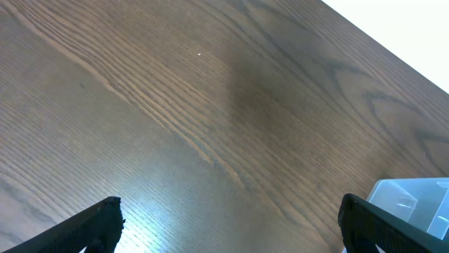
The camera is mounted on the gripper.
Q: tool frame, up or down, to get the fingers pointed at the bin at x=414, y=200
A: You'd move down.
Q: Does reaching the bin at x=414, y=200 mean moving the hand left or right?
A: Pretty sure it's right.
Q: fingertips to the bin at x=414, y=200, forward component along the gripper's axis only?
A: 18.9 centimetres.
